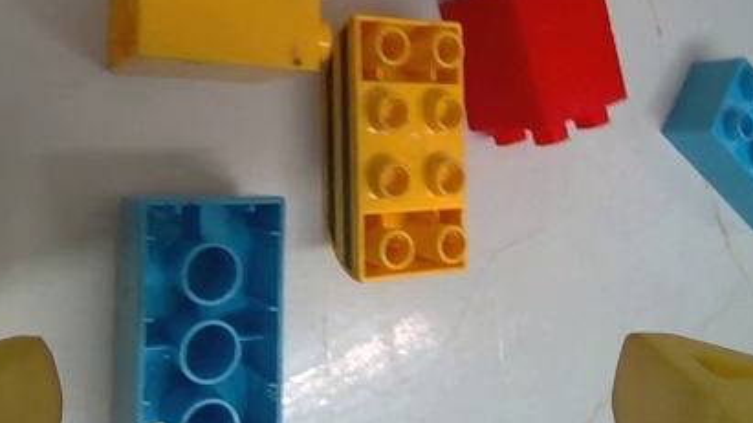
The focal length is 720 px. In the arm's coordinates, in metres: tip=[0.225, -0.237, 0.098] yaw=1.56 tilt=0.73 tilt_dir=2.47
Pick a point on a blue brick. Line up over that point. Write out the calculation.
Blue brick: at (198, 354)
Where the gripper would land: (188, 302)
Error right in the picture ≈ 0.003 m
Error up in the picture ≈ -0.011 m
Picture right, in the arm's axes = (cos(yaw), sin(yaw)) = (cos(1.56), sin(1.56)) = (0.011, 1.000)
Picture up, in the arm's axes = (-sin(yaw), cos(yaw)) = (-1.000, 0.011)
Move = error right × picture right + error up × picture up = 0.003 × (0.011, 1.000) + (-0.011) × (-1.000, 0.011) = (0.011, 0.003) m
New position = tip + move = (0.225, -0.237) + (0.011, 0.003) = (0.236, -0.234) m
Length of the move = √(0.011² + 0.003²) = 0.011 m
Lined up before moving (within 0.02 m)? 0.011 < 0.02, so yes
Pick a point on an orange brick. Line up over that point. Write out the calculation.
Orange brick: at (400, 147)
Where the gripper would land: (188, 302)
Error right in the picture ≈ 0.052 m
Error up in the picture ≈ 0.033 m
Picture right, in the arm's axes = (cos(yaw), sin(yaw)) = (cos(1.56), sin(1.56)) = (0.011, 1.000)
Picture up, in the arm's axes = (-sin(yaw), cos(yaw)) = (-1.000, 0.011)
Move = error right × picture right + error up × picture up = 0.052 × (0.011, 1.000) + 0.033 × (-1.000, 0.011) = (-0.032, 0.052) m
New position = tip + move = (0.225, -0.237) + (-0.032, 0.052) = (0.193, -0.185) m
Length of the move = √((-0.032)² + 0.052²) = 0.061 m
Lined up before moving (within 0.02 m)? 0.061 ≥ 0.02, so no
